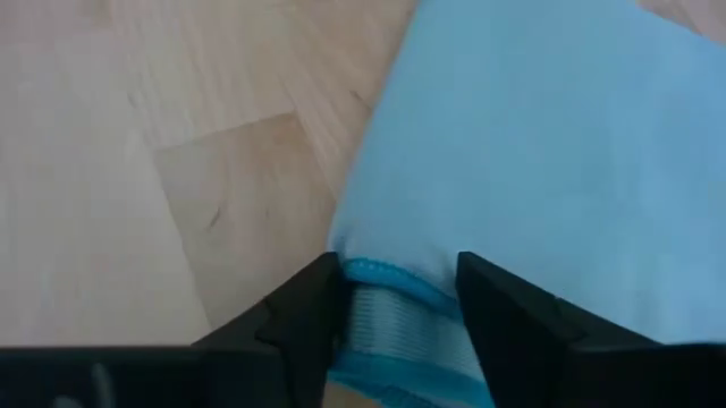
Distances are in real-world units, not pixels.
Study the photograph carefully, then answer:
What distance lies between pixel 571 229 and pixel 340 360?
94 mm

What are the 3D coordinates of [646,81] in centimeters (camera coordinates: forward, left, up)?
(16.4, -12.6, 5.7)

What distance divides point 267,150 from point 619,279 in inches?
5.18

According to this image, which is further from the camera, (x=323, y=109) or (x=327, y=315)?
(x=323, y=109)

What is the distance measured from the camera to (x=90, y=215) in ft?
0.34

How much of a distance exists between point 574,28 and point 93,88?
19.2 cm

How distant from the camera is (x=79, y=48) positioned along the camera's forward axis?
11.9 cm

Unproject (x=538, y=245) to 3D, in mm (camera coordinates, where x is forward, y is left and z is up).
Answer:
(128, -60, -13)

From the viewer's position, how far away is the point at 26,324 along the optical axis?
3.67 inches

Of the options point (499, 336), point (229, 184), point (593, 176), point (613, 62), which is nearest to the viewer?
point (499, 336)

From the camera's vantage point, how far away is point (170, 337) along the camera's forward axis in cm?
9.9

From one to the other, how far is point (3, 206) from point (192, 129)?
2.10 inches

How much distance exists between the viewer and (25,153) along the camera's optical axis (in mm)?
106

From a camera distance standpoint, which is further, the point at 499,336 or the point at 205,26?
the point at 205,26

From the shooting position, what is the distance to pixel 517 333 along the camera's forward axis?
0.07 metres

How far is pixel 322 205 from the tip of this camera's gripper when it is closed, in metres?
0.03

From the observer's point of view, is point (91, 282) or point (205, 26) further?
point (205, 26)

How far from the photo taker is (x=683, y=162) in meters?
0.15

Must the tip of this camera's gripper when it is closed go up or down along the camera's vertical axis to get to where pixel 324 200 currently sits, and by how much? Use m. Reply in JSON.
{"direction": "up", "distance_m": 0.022}

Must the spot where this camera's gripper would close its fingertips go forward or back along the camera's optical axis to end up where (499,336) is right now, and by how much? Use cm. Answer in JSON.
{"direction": "back", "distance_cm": 3.0}

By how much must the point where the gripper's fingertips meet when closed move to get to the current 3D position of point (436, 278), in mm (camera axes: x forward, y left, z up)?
(5, -12, -3)

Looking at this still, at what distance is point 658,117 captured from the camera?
0.16 metres

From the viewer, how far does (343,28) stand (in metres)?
0.14

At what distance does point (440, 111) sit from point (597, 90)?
7.5 cm

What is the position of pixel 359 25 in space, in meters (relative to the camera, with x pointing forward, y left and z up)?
(0.145, 0.003, 0.072)

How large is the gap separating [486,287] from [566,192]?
2.92 inches

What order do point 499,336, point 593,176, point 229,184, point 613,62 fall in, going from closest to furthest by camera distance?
point 499,336 → point 229,184 → point 593,176 → point 613,62
